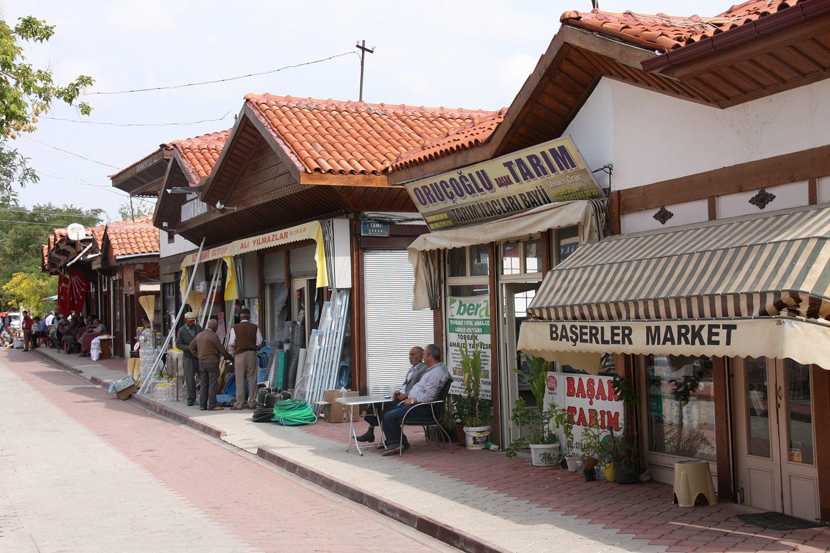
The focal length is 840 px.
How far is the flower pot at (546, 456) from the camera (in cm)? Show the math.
Edge pixels: (530, 452), (559, 452)
Physical span ≈ 34.3 cm
Apparent span = 559 - 530 = 29 px
Distance from the camera = focal length * physical span / apparent span = 840 * 34.3 / 29 = 993.5 cm
